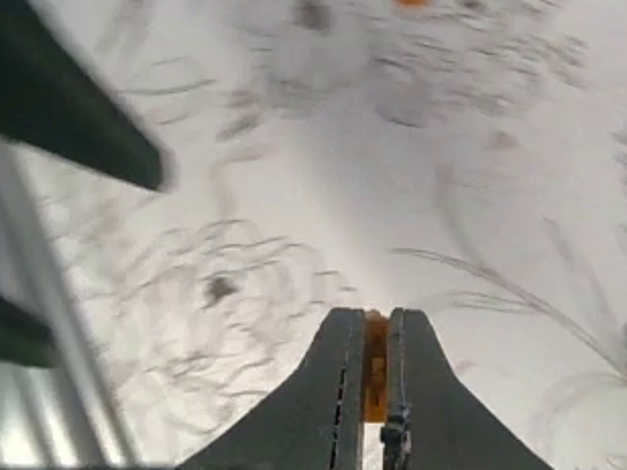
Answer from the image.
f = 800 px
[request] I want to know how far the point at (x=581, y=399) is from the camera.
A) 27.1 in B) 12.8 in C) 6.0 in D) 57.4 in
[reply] B) 12.8 in
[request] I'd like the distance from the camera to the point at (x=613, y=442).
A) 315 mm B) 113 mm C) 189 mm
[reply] A) 315 mm
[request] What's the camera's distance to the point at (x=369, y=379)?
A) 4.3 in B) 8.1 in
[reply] A) 4.3 in
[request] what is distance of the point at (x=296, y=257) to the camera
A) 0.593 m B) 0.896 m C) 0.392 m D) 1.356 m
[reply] C) 0.392 m
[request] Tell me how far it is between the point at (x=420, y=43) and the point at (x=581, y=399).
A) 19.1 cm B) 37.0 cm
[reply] A) 19.1 cm
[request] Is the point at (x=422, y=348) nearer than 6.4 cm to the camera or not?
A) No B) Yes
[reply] A) No
